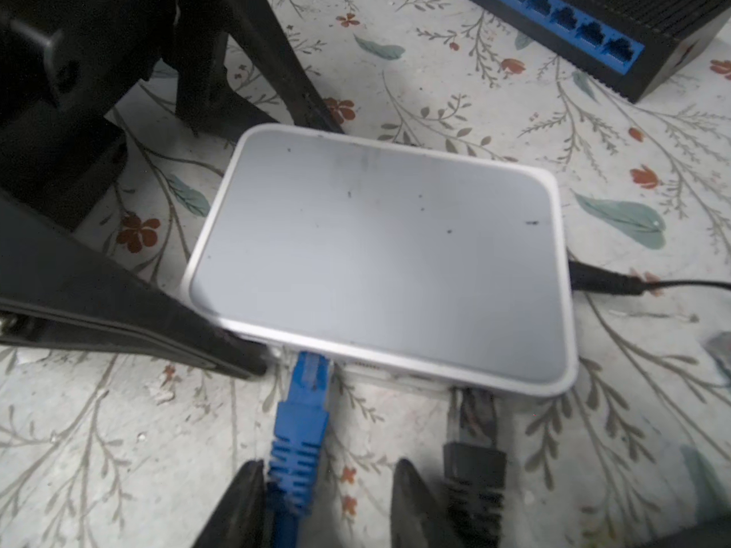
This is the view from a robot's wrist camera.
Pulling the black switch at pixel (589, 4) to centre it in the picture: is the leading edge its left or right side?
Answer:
Left.
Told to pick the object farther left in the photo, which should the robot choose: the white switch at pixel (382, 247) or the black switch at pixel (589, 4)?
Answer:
The white switch.
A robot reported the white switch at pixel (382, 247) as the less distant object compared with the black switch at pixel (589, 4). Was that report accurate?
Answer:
Yes.
